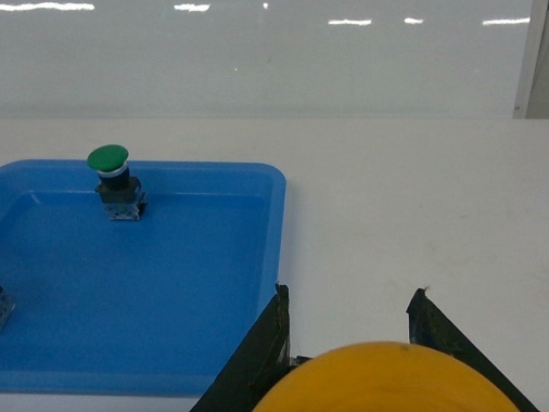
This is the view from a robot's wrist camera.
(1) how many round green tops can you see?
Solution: There is one.
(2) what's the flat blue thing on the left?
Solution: It's a shallow tray.
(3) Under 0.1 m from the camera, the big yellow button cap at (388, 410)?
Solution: yep
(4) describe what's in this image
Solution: A blue tray on a white surface holds a small dark part with a green top, with dark gripper fingers and a rounded yellow-orange object at the bottom of the view.
